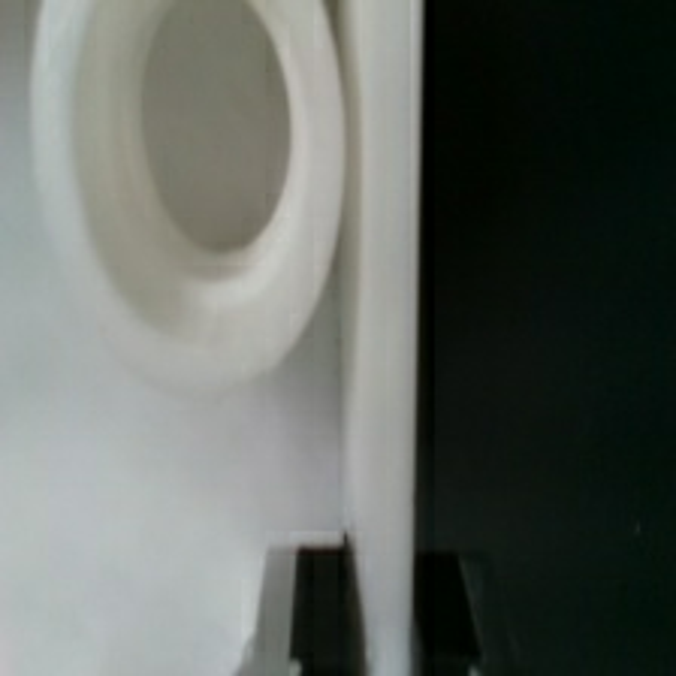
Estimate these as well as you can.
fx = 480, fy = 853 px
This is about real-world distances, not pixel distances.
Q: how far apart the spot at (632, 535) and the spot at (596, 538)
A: ~1.0 centimeters
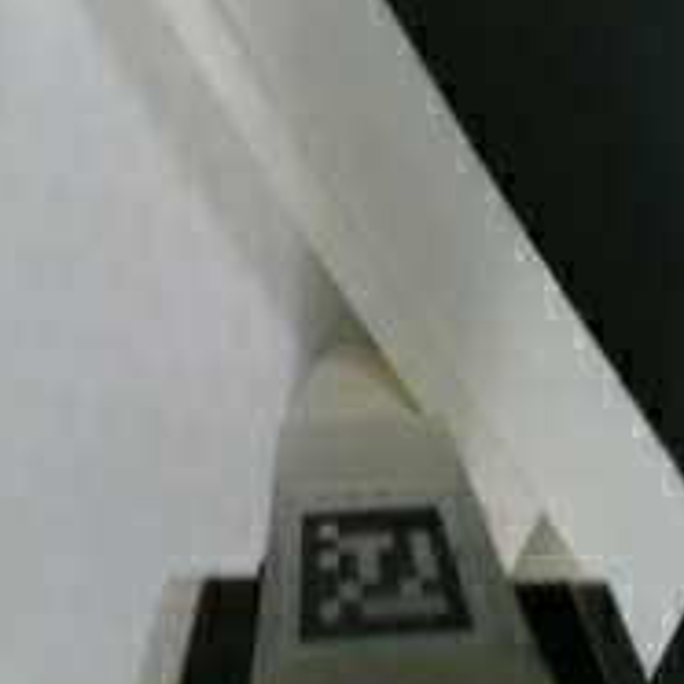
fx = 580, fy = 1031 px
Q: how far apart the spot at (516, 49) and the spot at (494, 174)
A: ~1.6 centimeters
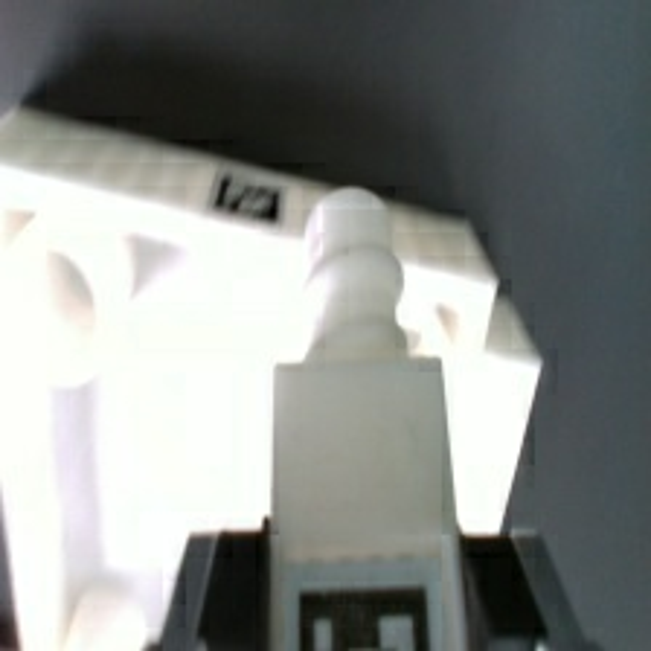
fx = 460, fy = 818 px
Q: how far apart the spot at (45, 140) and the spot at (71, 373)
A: ~5.2 centimeters
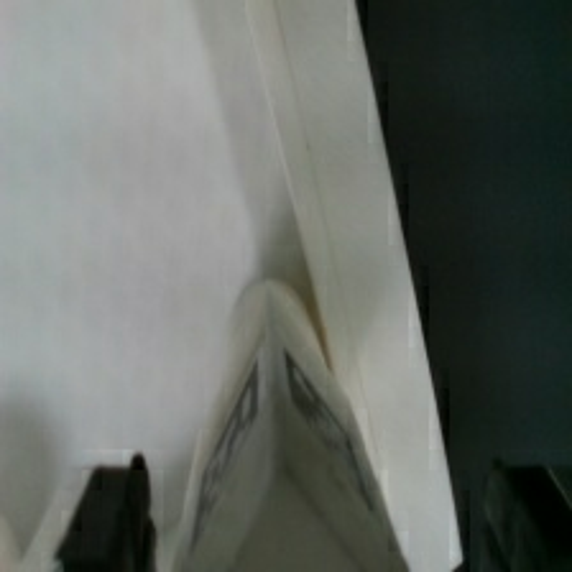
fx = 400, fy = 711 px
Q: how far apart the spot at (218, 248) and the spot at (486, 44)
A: ~10.2 centimeters
